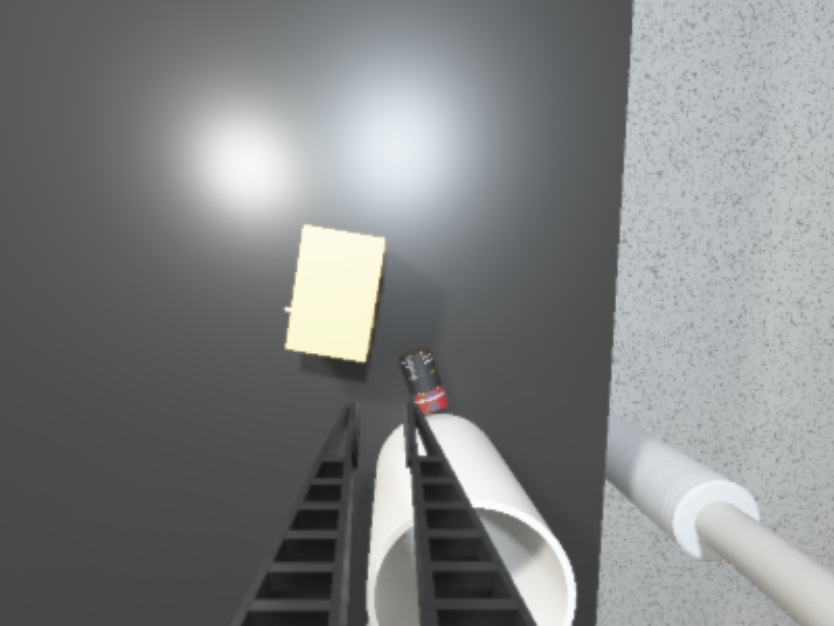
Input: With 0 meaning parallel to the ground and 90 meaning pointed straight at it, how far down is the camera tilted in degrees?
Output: ~85 degrees
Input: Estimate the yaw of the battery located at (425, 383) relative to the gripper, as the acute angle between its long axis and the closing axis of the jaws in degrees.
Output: ~72 degrees
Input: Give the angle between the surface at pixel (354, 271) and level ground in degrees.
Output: ~0 degrees
